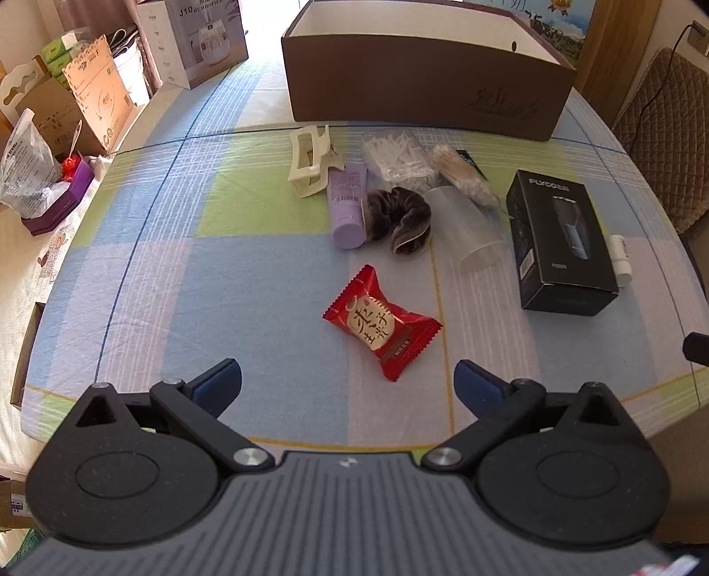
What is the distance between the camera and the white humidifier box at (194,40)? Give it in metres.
0.384 metres.

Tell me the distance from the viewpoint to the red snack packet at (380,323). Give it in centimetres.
21.2 centimetres.

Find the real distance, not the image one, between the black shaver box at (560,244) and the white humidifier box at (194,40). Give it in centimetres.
57.4 centimetres.

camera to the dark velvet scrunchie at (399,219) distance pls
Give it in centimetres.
26.2 centimetres.

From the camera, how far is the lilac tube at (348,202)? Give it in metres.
0.267 metres.

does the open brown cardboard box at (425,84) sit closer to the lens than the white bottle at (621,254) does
No.

